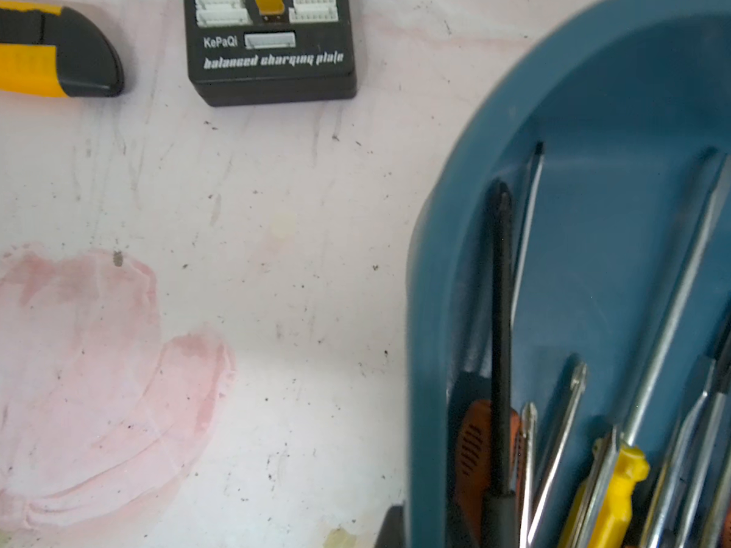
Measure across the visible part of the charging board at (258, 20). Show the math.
Actual size ≈ 6.9 cm
Edge pixels: (185, 24), (350, 16)
Size in pixels = √((350 − 185)² + (24 − 16)²) = 165 px
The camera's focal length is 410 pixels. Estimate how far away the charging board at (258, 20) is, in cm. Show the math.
Distance = focal length × actual size ÷ size in pixels = 410 × 6.9 ÷ 165 = 17.1 cm
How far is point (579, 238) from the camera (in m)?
0.14
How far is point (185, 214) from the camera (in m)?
0.18
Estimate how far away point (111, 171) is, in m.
0.18
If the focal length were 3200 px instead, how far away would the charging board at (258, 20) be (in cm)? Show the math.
Distance = focal length × actual size ÷ size in pixels = 3200 × 6.9 ÷ 165 = 133.8 cm
